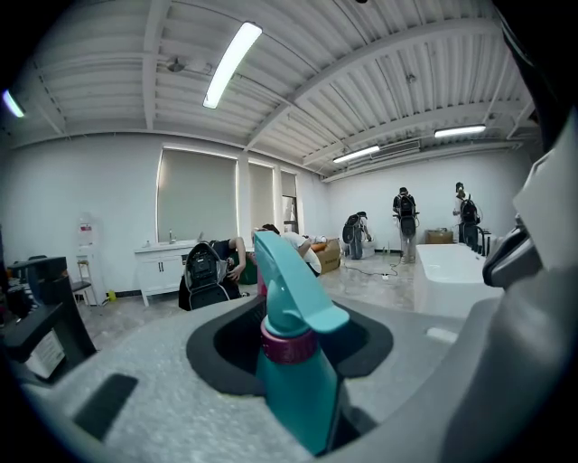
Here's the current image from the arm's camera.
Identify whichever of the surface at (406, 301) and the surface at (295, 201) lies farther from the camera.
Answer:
the surface at (295, 201)
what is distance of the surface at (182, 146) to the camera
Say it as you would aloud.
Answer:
two hundred one centimetres
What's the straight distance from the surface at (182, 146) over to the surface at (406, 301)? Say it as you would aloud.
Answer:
four hundred thirty-four centimetres
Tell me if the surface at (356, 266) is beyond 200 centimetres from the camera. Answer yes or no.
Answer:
yes
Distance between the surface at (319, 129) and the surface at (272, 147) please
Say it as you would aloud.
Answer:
one hundred twenty-three centimetres
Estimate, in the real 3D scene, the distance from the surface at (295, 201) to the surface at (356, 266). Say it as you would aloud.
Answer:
two hundred fifty-six centimetres
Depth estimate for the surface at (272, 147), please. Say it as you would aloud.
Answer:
three hundred twelve centimetres
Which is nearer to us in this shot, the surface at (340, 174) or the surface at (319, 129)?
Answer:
the surface at (319, 129)
